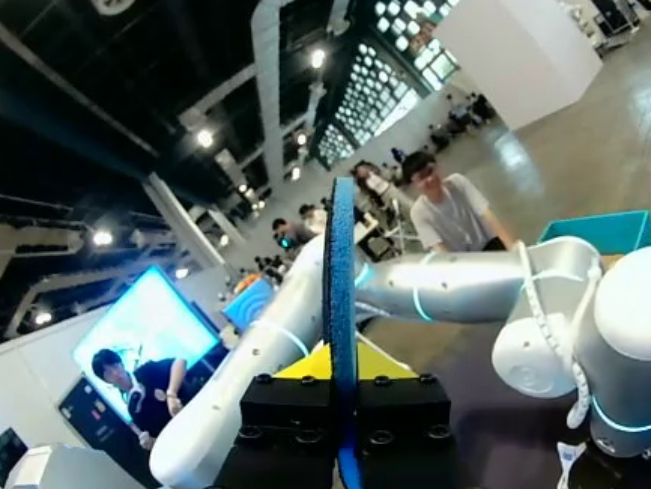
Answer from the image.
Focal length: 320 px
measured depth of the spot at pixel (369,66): 6901 mm
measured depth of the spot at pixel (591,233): 669 mm
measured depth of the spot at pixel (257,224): 7306 mm
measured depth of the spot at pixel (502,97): 4812 mm
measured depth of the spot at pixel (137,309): 1777 mm
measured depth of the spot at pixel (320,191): 7193 mm
